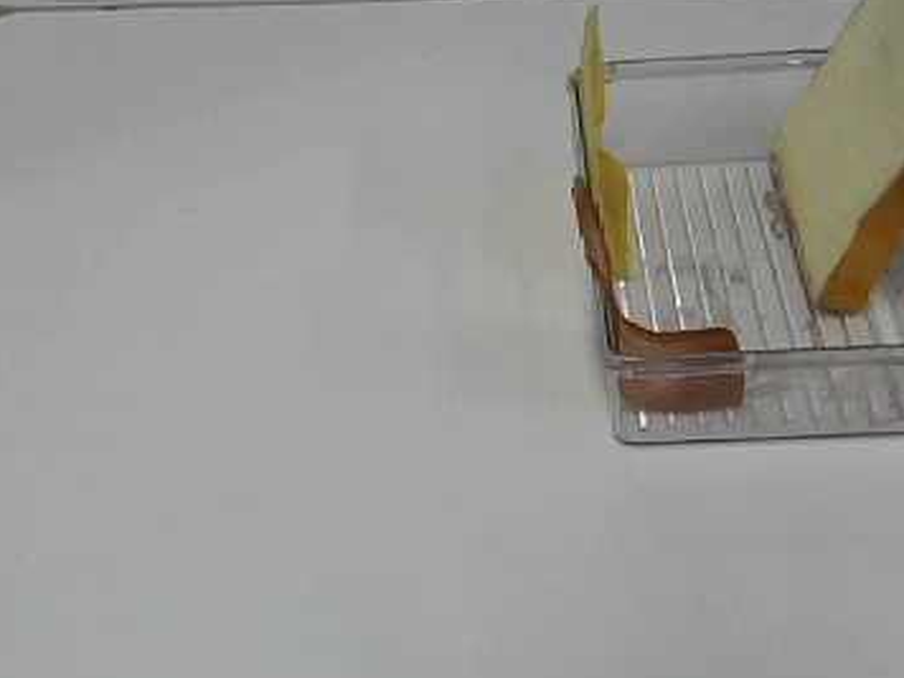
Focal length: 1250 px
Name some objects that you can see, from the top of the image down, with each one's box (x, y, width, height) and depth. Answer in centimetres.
yellow food piece: [576, 8, 56, 269]; 50.9 cm
brown food piece: [571, 178, 176, 233]; 46.5 cm

